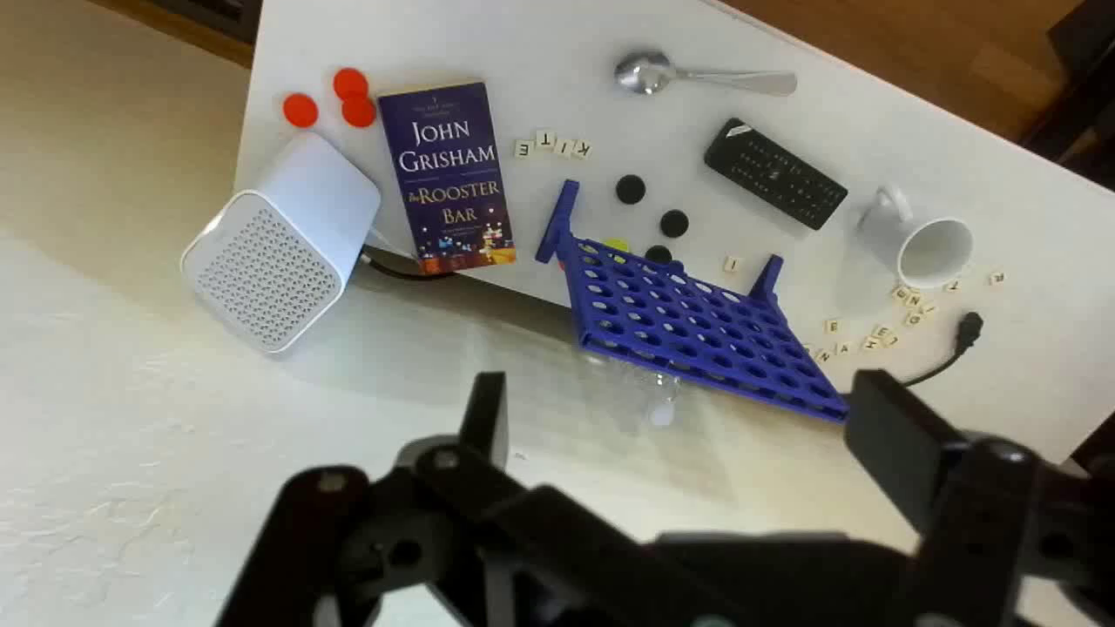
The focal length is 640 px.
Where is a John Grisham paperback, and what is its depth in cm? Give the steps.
Position in the image: (435, 118)
Opposite edges: (430, 88), (464, 268)
Apparent span = √((464 − 430)² + (268 − 88)²) = 183 px
True span ≈ 19.0 cm
Distance from the camera = focal length × true span / apparent span = 640 × 19.0 / 183 = 66.4 cm
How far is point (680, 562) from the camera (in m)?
0.09
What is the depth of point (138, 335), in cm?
50.3
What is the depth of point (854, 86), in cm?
65.9
